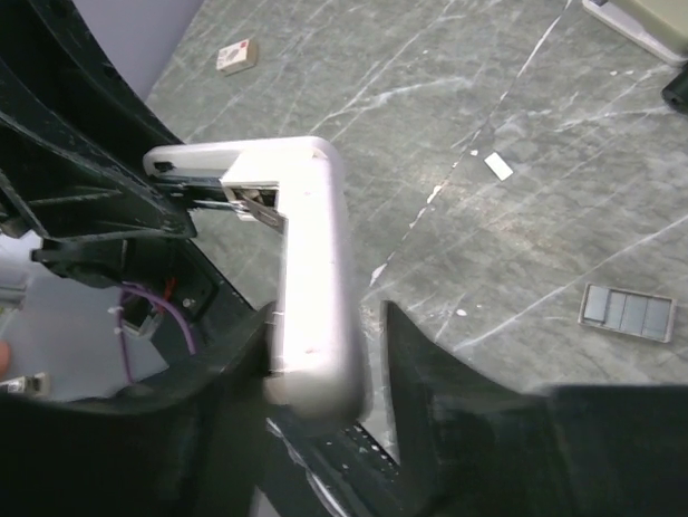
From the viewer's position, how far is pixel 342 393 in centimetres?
10.8

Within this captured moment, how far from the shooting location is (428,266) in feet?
1.277

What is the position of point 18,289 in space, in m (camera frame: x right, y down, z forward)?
(-0.495, 0.048, 0.664)

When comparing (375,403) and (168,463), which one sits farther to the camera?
(375,403)

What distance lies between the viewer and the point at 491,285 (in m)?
0.358

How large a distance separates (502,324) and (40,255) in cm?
43.2

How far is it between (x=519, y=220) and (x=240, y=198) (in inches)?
10.14

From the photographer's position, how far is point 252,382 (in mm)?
100

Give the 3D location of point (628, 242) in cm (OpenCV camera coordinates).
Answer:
(20.7, -1.1, 31.6)

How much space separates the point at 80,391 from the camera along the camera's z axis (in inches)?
23.54

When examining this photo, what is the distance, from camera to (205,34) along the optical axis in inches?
24.94

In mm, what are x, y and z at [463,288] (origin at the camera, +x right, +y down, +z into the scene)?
(101, 26, 370)

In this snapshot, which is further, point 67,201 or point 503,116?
point 503,116

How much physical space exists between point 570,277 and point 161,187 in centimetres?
29.0

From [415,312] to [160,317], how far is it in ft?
1.096

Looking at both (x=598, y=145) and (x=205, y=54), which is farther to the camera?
(x=205, y=54)

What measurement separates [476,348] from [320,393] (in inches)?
10.79

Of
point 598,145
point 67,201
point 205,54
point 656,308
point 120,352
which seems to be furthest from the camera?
point 205,54

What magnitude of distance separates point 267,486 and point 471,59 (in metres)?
0.449

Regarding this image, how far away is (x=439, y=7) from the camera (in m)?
0.440

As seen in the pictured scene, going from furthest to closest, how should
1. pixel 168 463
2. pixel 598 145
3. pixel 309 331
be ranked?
pixel 598 145 > pixel 309 331 > pixel 168 463

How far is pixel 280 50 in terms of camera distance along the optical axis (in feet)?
1.788

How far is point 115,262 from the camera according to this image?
461 millimetres
